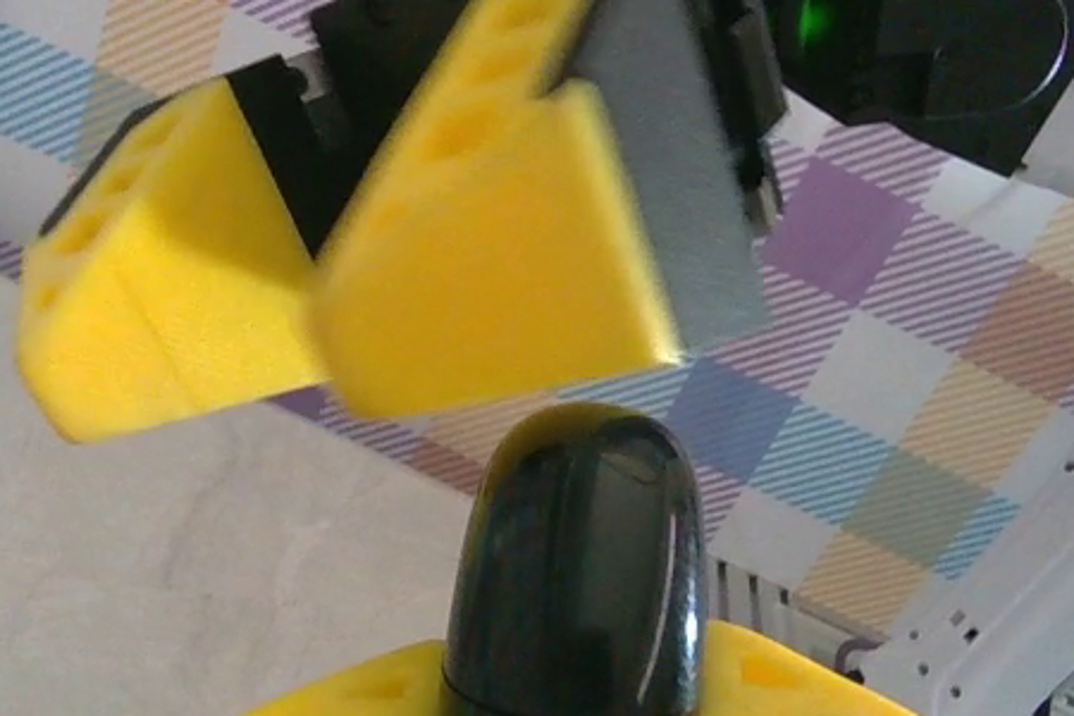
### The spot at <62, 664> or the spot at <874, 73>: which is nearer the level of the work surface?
the spot at <62, 664>

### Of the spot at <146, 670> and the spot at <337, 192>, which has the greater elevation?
the spot at <337, 192>

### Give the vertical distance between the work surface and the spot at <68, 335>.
about 33.8 cm

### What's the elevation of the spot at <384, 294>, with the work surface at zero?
about 37.2 cm

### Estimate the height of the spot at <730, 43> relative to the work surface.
about 40.4 cm

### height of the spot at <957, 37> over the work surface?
about 42.3 cm

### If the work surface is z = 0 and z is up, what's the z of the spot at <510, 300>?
about 37.5 cm

